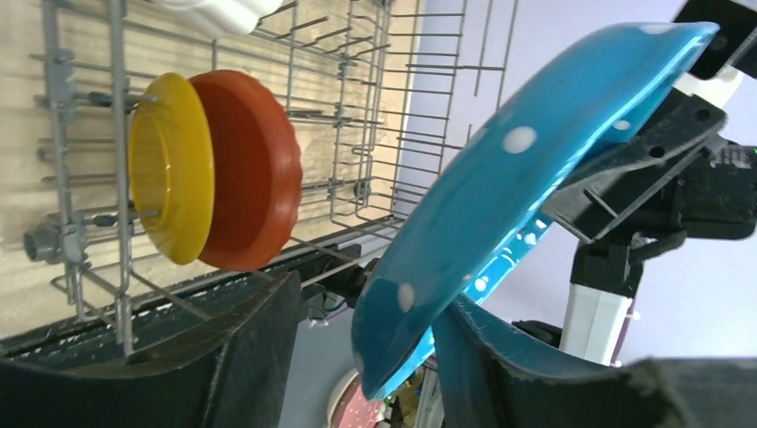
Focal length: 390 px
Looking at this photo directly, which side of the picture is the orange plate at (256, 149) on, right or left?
left
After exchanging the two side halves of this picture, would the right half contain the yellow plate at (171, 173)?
yes
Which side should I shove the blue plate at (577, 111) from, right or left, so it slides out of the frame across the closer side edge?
left
